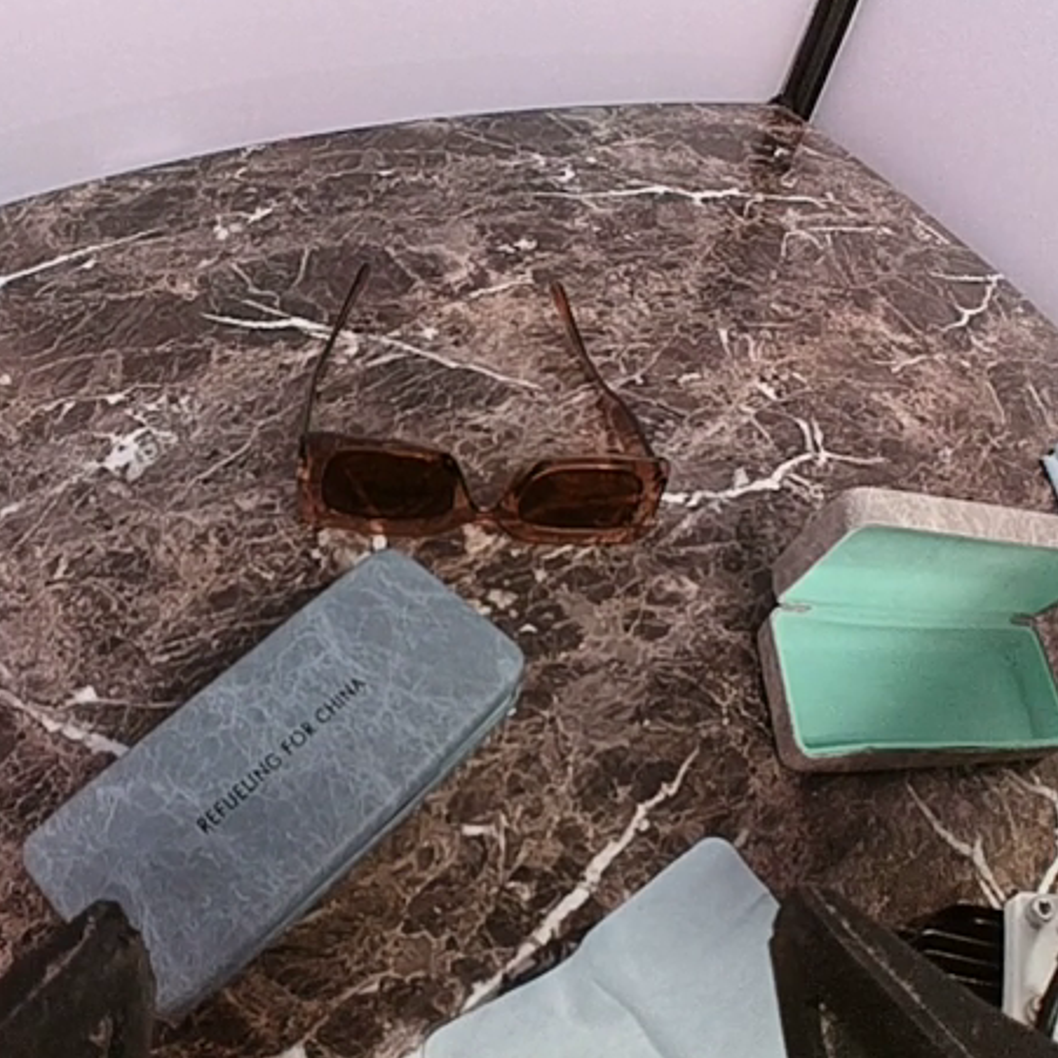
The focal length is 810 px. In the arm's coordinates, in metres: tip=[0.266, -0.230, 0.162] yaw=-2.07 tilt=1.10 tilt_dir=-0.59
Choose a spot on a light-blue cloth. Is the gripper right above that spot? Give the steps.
Light-blue cloth: at (662, 998)
Where the gripper would land: (378, 1015)
Offset right in the image ≈ 0.090 m
Offset up in the image ≈ 0.002 m
Image right, in the arm's axes = (cos(yaw), sin(yaw)) = (cos(-2.07), sin(-2.07)) = (-0.479, -0.878)
Image up, in the arm's axes = (-sin(yaw), cos(yaw)) = (0.878, -0.479)
Move = offset right × image right + offset up × image up = 0.090 × (-0.479, -0.878) + 0.002 × (0.878, -0.479) = (-0.041, -0.080) m
Target = tip + move = (0.266, -0.230) + (-0.041, -0.080) = (0.225, -0.310) m
Distance to move = √((-0.041)² + (-0.080)²) = 0.090 m
Lined up (within 0.02 m)? 0.090 ≥ 0.02, so no
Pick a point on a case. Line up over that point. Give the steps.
Case: at (901, 658)
Where the gripper would land: (378, 1015)
Offset right in the image ≈ 0.223 m
Offset up in the image ≈ 0.132 m
Image right, in the arm's axes = (cos(yaw), sin(yaw)) = (cos(-2.07), sin(-2.07)) = (-0.479, -0.878)
Image up, in the arm's axes = (-sin(yaw), cos(yaw)) = (0.878, -0.479)
Move = offset right × image right + offset up × image up = 0.223 × (-0.479, -0.878) + 0.132 × (0.878, -0.479) = (0.009, -0.259) m
Target = tip + move = (0.266, -0.230) + (0.009, -0.259) = (0.275, -0.489) m
Distance to move = √(0.009² + (-0.259)²) = 0.259 m
Already lined up (within 0.02 m)? 0.259 ≥ 0.02, so no
